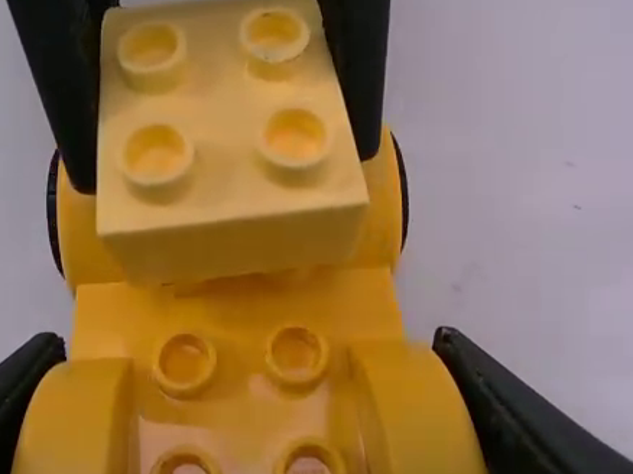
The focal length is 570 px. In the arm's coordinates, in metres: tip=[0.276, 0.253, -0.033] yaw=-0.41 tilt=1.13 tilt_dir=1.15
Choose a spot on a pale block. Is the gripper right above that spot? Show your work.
Pale block: pixel (227, 127)
Where the gripper would land: (245, 363)
Error right in the picture: about -0.003 m
Error up in the picture: about 0.017 m
Picture right, in the arm's axes = (cos(yaw), sin(yaw)) = (cos(-0.41), sin(-0.41)) = (0.917, -0.399)
Picture up, in the arm's axes = (-sin(yaw), cos(yaw)) = (0.399, 0.917)
Move = error right * picture right + error up * picture up = -0.003 * (0.917, -0.399) + 0.017 * (0.399, 0.917) = (0.004, 0.017) m
Target = tip + move = (0.276, 0.253) + (0.004, 0.017) = (0.280, 0.270) m
Length of the move = sqrt(0.004^2 + 0.017^2) = 0.017 m
Lined up (within 0.02 m)? 0.017 < 0.02, so yes
